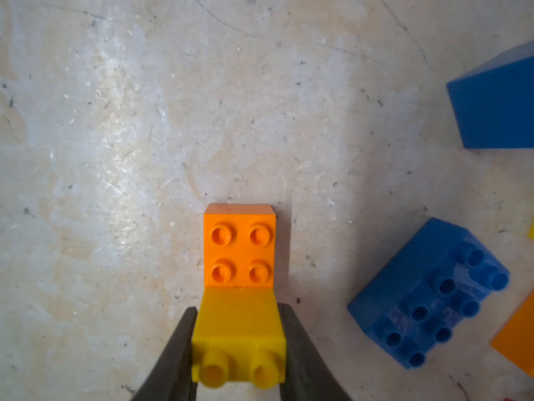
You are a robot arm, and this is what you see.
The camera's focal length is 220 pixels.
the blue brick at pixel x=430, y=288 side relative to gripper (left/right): Right.
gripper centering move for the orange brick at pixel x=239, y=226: Right 0.0 in and up 1.3 in.
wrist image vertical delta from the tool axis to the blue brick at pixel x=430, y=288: Up 0.3 in.
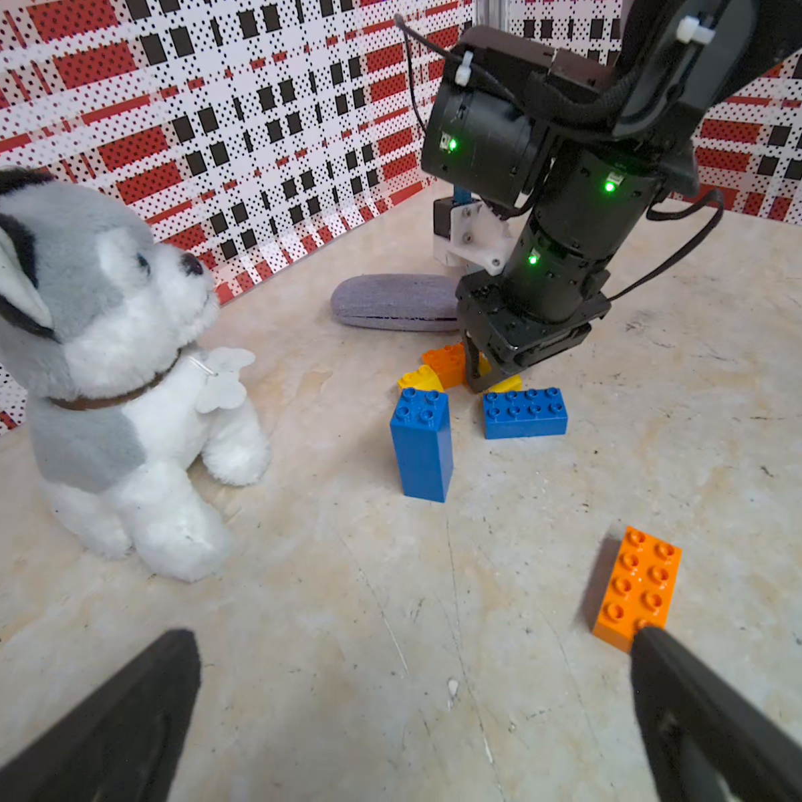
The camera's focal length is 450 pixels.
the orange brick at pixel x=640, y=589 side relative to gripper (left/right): Right.
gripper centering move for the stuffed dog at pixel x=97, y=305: Left 6.1 in and up 1.0 in.
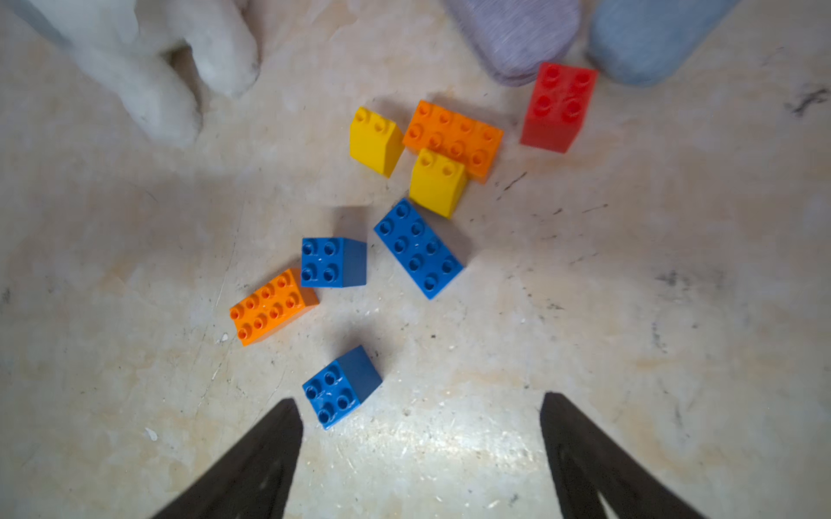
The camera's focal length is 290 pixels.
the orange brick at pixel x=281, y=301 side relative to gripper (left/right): Left.
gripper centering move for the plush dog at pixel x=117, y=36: Left 8.3 in and up 4.9 in.
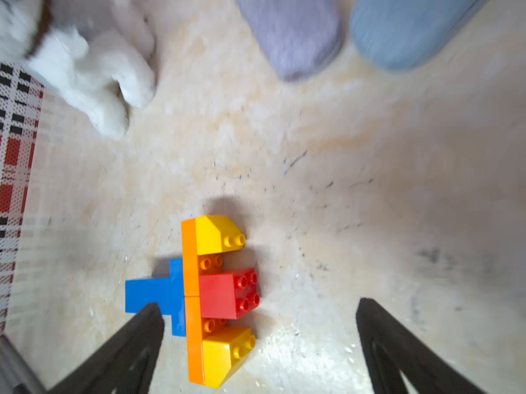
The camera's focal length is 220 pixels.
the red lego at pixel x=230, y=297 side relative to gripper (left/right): Left.
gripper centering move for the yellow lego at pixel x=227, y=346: Left 0.9 in and down 3.4 in.
